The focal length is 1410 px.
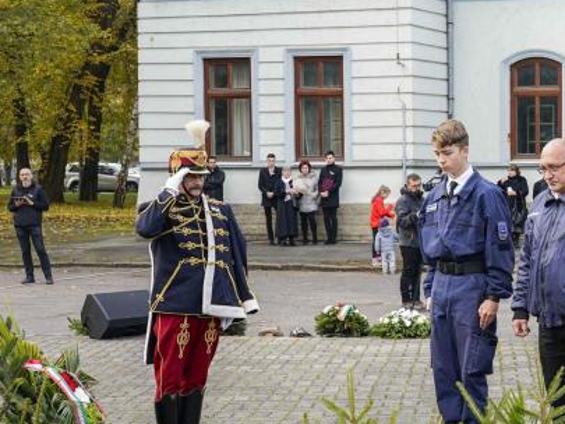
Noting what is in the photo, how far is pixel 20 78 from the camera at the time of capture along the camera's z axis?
94.7 feet

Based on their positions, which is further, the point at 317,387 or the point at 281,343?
the point at 281,343

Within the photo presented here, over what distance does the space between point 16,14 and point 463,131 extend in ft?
68.8

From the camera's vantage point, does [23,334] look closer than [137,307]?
Yes

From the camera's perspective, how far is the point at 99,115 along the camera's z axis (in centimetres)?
4889

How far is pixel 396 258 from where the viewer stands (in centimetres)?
2557

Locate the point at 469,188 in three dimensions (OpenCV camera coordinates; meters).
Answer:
(1.04, -0.13, 7.83)

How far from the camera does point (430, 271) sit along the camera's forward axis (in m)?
8.11

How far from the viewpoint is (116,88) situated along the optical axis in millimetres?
49575

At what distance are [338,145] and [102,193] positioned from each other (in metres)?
40.8

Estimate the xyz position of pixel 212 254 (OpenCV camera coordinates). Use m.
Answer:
(-0.41, 0.25, 8.24)

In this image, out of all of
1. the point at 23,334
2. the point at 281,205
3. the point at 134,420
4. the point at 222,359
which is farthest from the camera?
the point at 281,205

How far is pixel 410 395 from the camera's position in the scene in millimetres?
10616

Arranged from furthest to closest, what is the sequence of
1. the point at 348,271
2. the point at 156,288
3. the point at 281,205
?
the point at 281,205 > the point at 348,271 > the point at 156,288

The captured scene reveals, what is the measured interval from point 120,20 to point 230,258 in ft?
126

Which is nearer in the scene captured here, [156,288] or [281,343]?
[156,288]

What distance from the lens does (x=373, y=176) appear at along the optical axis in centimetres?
2910

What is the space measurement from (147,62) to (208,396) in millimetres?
20312

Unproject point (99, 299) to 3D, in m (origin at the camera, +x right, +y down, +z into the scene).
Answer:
(-1.92, 0.92, 14.92)

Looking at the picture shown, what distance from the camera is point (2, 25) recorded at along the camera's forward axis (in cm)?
2682

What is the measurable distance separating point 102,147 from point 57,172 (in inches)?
103

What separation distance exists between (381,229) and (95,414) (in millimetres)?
15562

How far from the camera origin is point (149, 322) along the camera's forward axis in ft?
26.9
